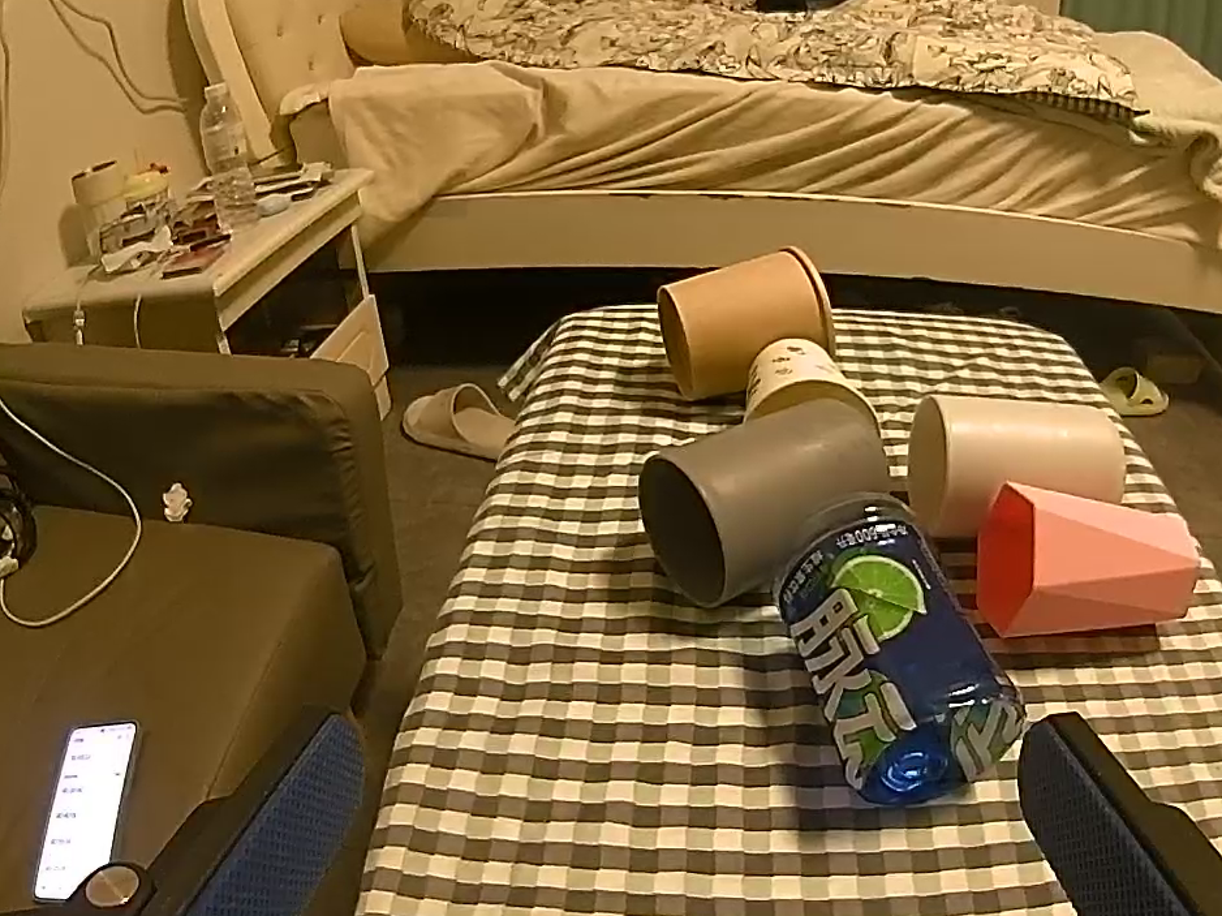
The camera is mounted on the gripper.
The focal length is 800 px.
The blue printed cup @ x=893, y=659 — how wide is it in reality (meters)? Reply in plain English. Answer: The width across the blue printed cup @ x=893, y=659 works out to 0.060 m.
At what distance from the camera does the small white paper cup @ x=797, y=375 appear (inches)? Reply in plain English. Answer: The estimated depth of the small white paper cup @ x=797, y=375 from the camera is 15.4 in.
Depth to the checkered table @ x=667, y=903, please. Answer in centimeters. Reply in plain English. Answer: The distance between the lens and the checkered table @ x=667, y=903 is 24.6 cm.
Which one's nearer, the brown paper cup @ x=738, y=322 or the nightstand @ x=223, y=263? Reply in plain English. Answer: The nearer to the camera, of the brown paper cup @ x=738, y=322 and the nightstand @ x=223, y=263, is the brown paper cup.
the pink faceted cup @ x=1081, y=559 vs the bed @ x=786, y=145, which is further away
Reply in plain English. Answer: From the camera's viewpoint, the farther of the pink faceted cup @ x=1081, y=559 and the bed @ x=786, y=145 is the bed.
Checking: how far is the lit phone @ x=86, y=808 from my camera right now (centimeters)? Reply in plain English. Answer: Relative to the camera, the lit phone @ x=86, y=808 sits at a depth of 43.6 cm.
